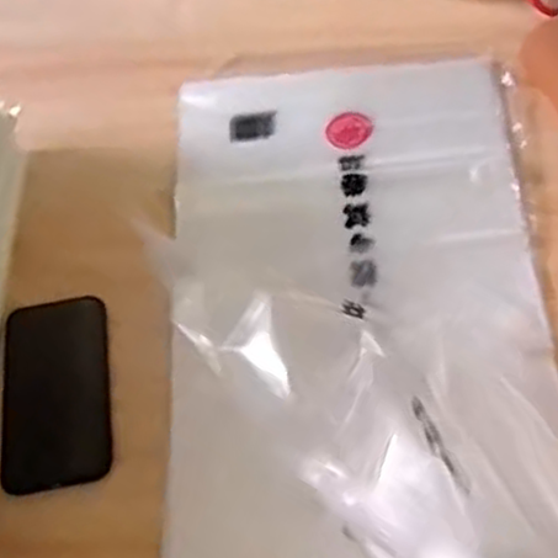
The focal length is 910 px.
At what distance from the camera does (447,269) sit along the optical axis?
0.706 meters

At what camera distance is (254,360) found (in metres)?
0.544

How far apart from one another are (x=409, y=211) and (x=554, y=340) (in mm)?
160

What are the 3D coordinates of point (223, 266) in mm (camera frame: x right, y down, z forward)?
(-45, -10, 737)

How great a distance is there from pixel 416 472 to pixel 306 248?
12.81 inches

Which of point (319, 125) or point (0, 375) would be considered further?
point (319, 125)

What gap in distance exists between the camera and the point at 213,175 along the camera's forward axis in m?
0.791

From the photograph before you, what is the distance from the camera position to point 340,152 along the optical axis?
0.790m

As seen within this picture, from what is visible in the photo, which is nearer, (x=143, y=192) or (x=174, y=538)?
(x=174, y=538)

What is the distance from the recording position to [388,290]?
27.84 inches

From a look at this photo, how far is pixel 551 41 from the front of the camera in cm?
79.9

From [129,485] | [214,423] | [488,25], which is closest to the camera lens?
[214,423]

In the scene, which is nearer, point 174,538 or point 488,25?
point 174,538

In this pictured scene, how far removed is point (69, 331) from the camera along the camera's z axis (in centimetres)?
71.5

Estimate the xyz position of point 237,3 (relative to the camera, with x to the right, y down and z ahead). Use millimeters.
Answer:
(-44, -287, 933)

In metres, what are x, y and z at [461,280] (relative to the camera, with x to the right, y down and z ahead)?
(0.142, 0.001, 0.699)

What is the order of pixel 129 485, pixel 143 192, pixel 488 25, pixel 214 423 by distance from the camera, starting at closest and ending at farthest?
pixel 214 423, pixel 129 485, pixel 143 192, pixel 488 25

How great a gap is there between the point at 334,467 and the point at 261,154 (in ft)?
1.181

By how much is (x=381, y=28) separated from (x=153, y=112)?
258 mm

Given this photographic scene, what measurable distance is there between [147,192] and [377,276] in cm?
20.8

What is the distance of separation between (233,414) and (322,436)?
78 millimetres

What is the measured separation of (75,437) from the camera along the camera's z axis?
2.196 feet

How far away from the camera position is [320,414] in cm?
51.6
